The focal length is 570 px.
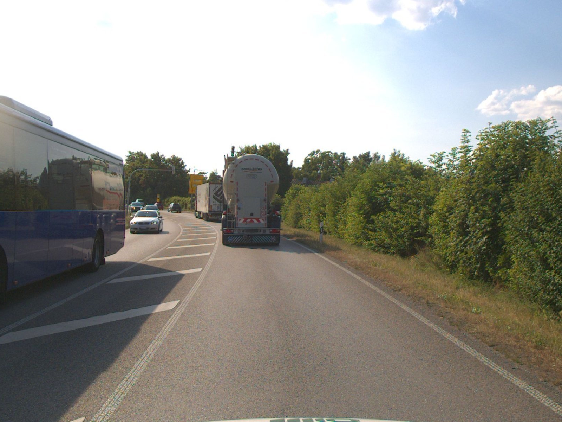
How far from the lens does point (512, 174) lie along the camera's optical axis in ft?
40.7

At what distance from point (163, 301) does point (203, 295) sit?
2.95 feet

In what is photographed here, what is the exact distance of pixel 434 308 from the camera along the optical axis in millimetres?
8939

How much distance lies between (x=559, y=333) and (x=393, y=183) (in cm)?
1522

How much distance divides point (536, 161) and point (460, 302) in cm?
307

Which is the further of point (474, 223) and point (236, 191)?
point (236, 191)

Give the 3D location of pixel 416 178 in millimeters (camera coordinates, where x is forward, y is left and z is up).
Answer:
(19361, -4629, 1067)

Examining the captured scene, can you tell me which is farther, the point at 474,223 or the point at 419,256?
the point at 419,256

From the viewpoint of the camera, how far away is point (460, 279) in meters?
13.2

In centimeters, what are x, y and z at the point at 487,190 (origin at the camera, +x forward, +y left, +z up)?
(1267, -461, 45)

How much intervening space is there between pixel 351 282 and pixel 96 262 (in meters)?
6.57

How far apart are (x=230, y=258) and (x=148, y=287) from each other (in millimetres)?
6798

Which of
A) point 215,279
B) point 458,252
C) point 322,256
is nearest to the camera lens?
point 215,279

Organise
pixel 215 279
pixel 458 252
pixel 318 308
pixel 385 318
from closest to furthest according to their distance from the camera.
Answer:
pixel 385 318
pixel 318 308
pixel 215 279
pixel 458 252

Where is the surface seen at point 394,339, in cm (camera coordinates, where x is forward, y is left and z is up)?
(688, -137, -149)

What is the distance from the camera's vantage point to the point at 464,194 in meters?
13.3

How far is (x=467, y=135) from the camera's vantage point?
1412cm

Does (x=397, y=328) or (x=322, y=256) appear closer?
(x=397, y=328)

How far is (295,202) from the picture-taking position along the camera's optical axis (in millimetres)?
47483

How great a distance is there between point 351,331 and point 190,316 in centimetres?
243

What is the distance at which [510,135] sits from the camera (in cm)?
1290

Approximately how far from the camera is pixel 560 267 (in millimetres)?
8748

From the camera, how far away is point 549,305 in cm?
896
